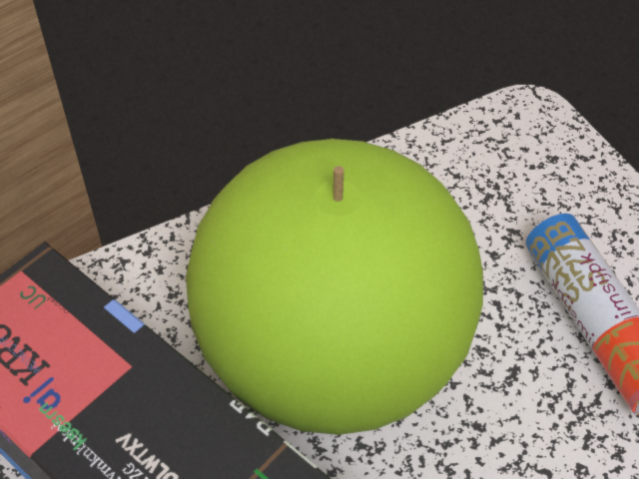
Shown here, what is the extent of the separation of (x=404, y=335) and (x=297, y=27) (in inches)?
48.82

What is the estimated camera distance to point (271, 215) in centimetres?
23.5

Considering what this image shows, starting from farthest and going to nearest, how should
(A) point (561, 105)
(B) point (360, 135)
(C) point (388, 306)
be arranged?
(B) point (360, 135) > (A) point (561, 105) > (C) point (388, 306)

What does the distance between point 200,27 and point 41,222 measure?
0.886 meters

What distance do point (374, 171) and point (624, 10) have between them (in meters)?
1.332

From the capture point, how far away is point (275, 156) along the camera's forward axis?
0.830 feet

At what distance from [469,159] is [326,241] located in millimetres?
131

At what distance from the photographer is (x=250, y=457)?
23.5 cm

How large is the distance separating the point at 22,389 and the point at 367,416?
0.089 metres

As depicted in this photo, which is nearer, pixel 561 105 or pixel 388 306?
pixel 388 306

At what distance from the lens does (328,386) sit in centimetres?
23.2

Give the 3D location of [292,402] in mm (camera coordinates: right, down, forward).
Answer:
(-7, 40, 237)

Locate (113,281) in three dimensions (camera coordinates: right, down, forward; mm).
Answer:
(-67, 14, 310)

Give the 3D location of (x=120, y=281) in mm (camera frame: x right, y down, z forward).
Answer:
(-65, 14, 310)

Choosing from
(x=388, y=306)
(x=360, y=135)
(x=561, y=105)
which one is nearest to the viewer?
(x=388, y=306)

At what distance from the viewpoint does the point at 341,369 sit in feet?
0.751

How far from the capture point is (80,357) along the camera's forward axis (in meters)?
0.252

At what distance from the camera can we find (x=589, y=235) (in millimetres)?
324

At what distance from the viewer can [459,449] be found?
0.276 m

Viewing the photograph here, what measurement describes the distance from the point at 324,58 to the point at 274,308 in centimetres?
118.6

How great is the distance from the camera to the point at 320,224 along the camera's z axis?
0.231m

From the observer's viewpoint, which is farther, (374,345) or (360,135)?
(360,135)
